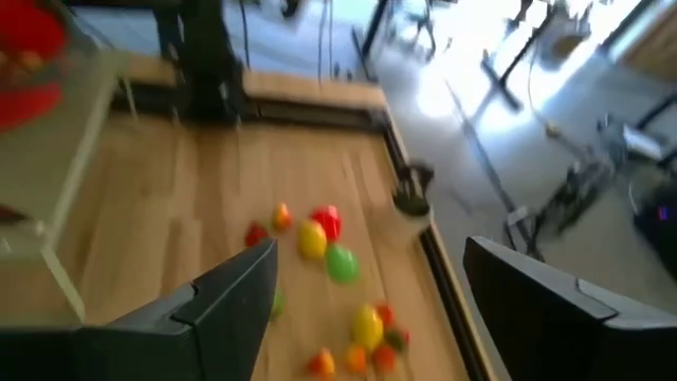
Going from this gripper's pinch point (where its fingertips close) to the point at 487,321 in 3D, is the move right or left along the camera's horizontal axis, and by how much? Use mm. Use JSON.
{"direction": "right", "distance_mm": 28}

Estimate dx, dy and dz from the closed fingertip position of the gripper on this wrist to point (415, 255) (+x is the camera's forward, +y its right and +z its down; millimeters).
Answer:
(475, 109, 92)

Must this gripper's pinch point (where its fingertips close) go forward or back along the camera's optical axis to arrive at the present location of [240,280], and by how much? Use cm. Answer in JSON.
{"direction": "back", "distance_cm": 3.4}

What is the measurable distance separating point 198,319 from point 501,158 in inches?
103.99

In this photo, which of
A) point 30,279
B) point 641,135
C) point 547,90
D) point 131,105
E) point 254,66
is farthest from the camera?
point 547,90

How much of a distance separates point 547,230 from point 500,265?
2.03m

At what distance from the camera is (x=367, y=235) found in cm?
58.2

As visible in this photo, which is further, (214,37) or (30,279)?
(214,37)

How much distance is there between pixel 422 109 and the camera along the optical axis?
2527 millimetres

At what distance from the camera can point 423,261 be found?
1.906ft

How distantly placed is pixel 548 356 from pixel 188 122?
2.167 ft

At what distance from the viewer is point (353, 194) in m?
0.63

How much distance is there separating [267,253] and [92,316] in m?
0.43

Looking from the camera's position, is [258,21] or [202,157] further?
[258,21]

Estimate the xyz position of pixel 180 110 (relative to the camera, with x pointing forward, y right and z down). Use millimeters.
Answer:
(601, -290, -141)

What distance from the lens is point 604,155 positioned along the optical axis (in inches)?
113.68

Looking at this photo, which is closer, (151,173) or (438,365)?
(438,365)

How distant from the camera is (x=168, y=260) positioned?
0.46 meters

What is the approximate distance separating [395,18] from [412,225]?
3.20m

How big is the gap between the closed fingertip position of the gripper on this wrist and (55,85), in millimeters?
350

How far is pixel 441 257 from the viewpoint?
579mm

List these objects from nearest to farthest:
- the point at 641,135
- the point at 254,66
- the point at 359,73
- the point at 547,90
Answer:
1. the point at 254,66
2. the point at 359,73
3. the point at 641,135
4. the point at 547,90

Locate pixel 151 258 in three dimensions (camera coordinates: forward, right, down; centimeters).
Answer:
(45.3, -25.7, 9.1)

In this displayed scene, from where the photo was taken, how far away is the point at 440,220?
1876 mm

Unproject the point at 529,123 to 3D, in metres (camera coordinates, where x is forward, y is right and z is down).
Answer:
(2.869, 1.554, -0.568)

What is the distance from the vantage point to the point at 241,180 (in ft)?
1.89

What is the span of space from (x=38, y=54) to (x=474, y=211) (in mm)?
1981
